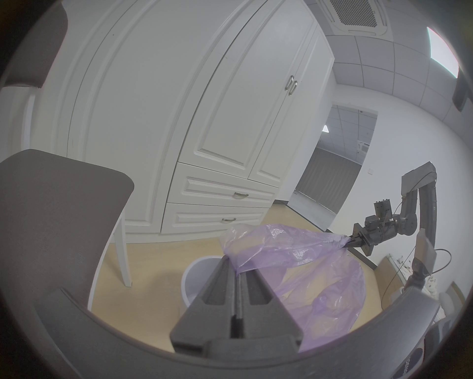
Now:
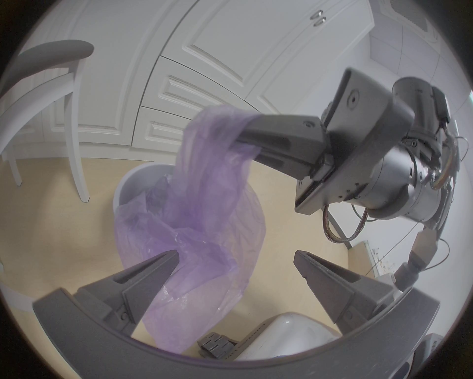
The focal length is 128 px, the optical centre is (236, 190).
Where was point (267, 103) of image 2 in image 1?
[266, 174]
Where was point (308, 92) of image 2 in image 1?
[296, 150]
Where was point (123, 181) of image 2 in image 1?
[184, 282]
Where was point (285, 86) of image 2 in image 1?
[277, 156]
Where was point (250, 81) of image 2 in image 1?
[249, 163]
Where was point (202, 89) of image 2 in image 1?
[214, 181]
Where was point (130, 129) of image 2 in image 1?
[160, 220]
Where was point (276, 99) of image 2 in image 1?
[272, 167]
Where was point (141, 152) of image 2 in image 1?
[169, 236]
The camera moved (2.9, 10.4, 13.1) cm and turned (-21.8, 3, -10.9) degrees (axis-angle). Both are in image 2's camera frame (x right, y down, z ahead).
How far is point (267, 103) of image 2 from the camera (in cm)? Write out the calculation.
In image 1: (266, 174)
Lens distortion: too large to triangulate
Estimated depth ≈ 59.5 cm
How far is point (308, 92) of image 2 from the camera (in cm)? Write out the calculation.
In image 1: (296, 150)
Lens distortion: too large to triangulate
Estimated depth ≈ 62.6 cm
